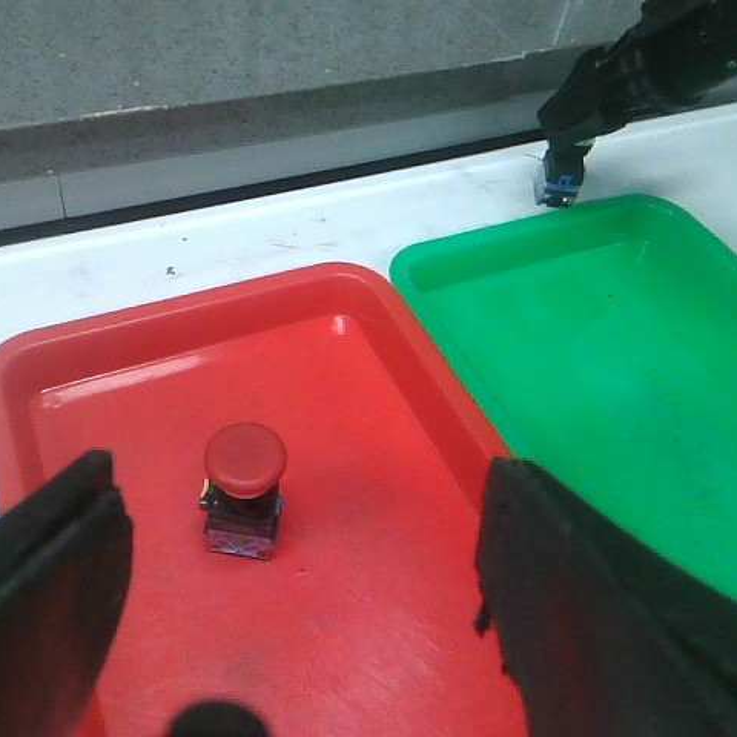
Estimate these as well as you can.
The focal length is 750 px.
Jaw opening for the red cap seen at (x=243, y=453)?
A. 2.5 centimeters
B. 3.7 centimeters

B

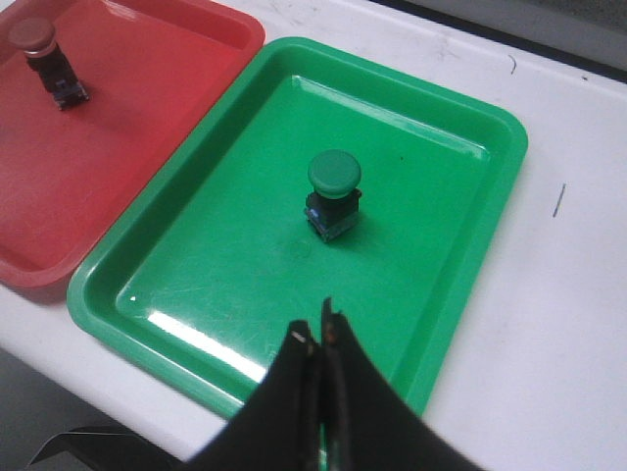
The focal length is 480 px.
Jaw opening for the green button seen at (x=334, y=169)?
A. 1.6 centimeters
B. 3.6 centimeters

B

